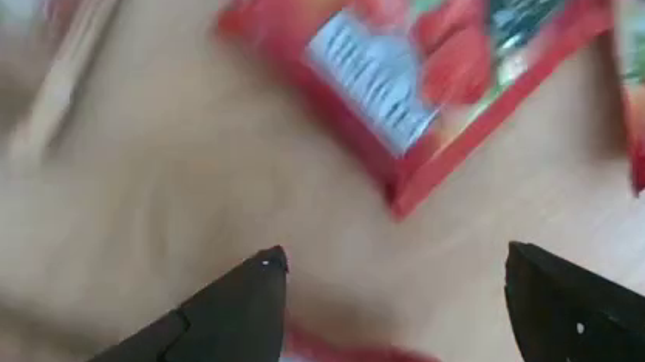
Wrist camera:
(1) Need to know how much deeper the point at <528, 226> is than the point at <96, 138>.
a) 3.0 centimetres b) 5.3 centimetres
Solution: a)
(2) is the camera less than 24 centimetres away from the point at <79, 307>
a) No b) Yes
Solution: b)
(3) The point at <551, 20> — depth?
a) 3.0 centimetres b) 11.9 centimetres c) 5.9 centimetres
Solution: b)
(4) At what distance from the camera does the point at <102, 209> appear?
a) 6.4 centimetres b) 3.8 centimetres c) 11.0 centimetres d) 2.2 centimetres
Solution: c)
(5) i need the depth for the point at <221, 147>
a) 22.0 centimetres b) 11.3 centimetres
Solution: b)
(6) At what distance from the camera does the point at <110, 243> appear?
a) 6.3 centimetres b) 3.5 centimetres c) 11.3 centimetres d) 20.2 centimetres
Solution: c)
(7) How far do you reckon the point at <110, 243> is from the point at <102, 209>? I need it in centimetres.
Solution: 0.8 centimetres
